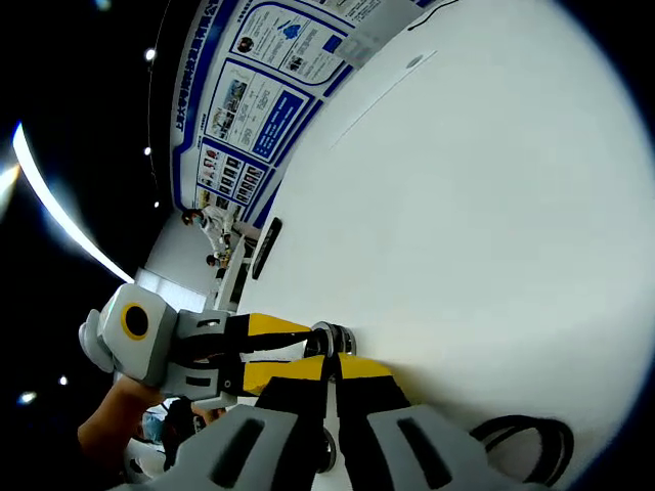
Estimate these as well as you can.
Input: Tell me the distance from the camera to pixel 445,390.
Output: 7.2 cm
Input: Say which is nearer to the lens: pixel 451,150 or pixel 299,69.
Output: Pixel 451,150
Input: Pixel 165,255 is how far from the camera?
Output: 338.7 cm
Input: Quick one: pixel 344,95 or pixel 479,172, which is farther out from the camera?
Output: Pixel 344,95
Input: In the actual world, pixel 299,69 is how far from pixel 451,150?
Output: 217.7 cm
Input: How much distance separates the camera from pixel 346,189?
Output: 25.3 cm
